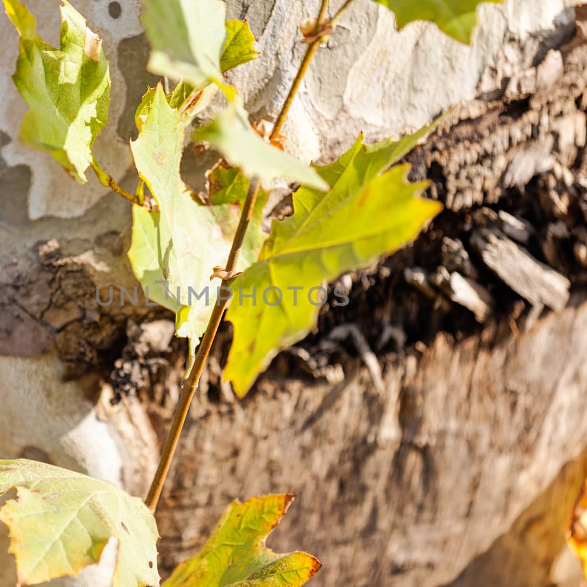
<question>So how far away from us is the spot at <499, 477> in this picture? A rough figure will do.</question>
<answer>42 centimetres from the camera.</answer>
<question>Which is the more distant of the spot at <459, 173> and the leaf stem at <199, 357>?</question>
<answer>That would be the spot at <459, 173>.</answer>
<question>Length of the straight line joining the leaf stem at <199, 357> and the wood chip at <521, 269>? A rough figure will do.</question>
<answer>Close to 18 centimetres.</answer>
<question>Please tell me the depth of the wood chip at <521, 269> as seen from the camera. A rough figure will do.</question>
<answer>It's about 37 centimetres away.</answer>
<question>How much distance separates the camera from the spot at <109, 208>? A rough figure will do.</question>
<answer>33 centimetres or so.</answer>
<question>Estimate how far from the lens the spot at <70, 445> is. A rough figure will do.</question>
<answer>Somewhere near 35 centimetres.</answer>
